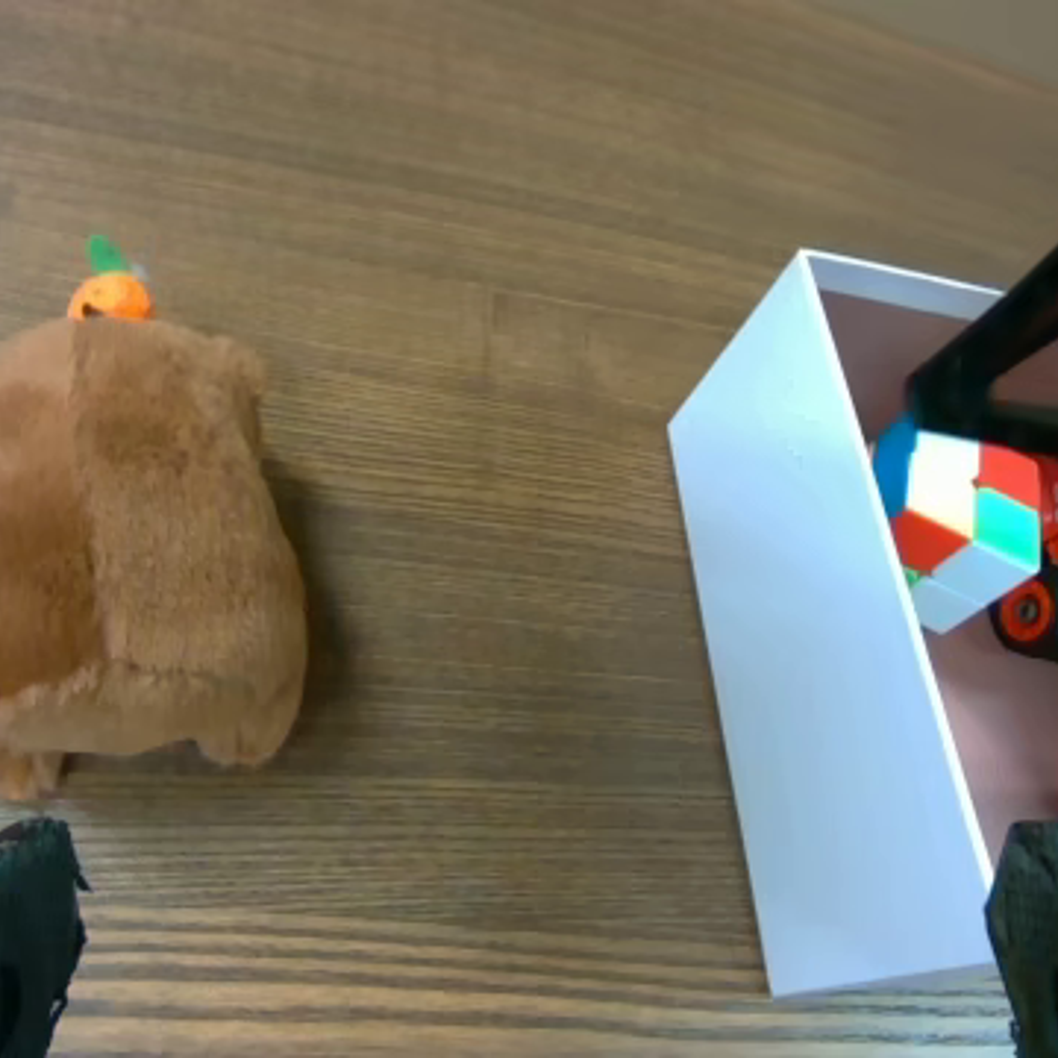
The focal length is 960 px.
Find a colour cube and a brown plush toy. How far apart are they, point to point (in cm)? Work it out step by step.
Colour cube: pixel (959, 486), depth ≈ 30.4 cm
Brown plush toy: pixel (104, 612), depth ≈ 17.7 cm
Difference across the image ≈ 21.7 cm
Depth difference = 30.4 − 17.7 = 12.7 cm
Total distance = √(difference across the image² + depth difference²) = √(21.7² + 12.7²) = 25.1 cm
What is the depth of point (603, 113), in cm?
42.8
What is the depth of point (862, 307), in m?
0.278
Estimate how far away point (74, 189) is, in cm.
31.3
